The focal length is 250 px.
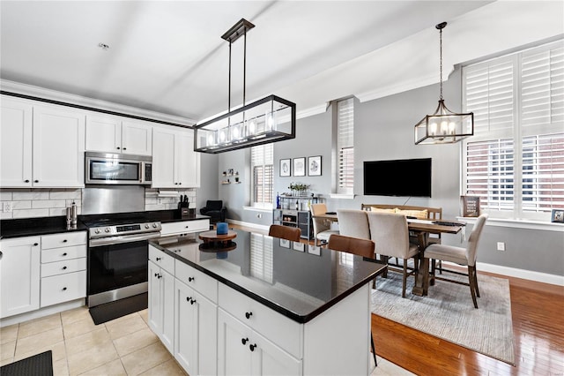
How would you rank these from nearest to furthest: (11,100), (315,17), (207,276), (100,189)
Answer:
1. (207,276)
2. (315,17)
3. (11,100)
4. (100,189)

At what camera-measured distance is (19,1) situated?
1802 mm

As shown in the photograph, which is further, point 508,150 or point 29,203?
point 508,150

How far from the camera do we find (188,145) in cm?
402

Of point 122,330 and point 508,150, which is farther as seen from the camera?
point 508,150

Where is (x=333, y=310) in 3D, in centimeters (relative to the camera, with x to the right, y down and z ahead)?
(23, 55, 113)

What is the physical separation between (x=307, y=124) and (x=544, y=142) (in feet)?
14.3

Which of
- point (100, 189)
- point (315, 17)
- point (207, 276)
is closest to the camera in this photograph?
point (207, 276)

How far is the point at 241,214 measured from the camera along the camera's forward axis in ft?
27.5

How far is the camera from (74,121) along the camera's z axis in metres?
3.01

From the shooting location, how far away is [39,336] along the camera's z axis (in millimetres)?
2279

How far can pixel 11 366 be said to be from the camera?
1904 mm

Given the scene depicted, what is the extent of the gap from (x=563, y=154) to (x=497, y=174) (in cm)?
74

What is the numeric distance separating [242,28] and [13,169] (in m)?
2.84

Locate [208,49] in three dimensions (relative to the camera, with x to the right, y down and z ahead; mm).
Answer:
(-730, -1368, 2479)

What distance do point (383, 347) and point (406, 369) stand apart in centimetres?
27

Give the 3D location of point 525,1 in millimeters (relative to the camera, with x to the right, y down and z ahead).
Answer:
(2404, -1839, 2465)

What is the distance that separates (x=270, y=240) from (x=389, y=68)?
3.45 metres

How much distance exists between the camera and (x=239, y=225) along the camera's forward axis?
8.22 m

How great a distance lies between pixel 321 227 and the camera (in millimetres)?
4594

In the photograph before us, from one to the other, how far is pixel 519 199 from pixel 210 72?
4.77 metres

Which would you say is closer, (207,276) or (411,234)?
(207,276)

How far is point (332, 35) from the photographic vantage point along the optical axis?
2260 millimetres
